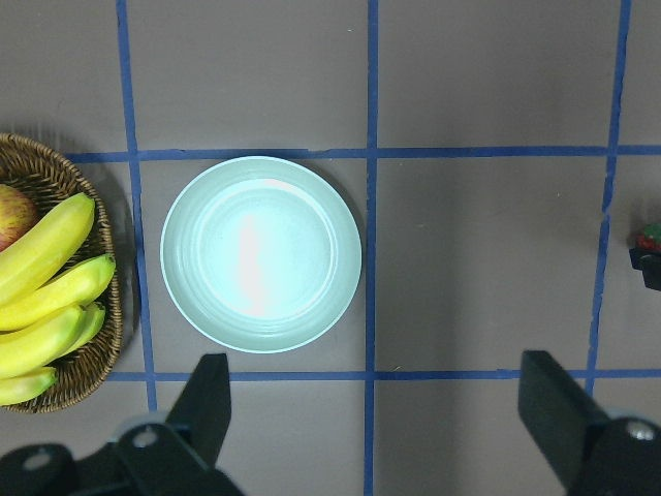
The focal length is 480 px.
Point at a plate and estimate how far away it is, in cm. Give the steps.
Position in the image: (262, 252)
Edges: (160, 254), (360, 254)
Size in the image = 360 − 160 = 200 px
Actual size ≈ 19.8 cm
Depth = focal length × actual size / size in the image = 480 × 19.8 / 200 = 47.5 cm
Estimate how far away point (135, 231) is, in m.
0.498
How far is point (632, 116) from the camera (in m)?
0.475
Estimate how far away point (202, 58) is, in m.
0.467
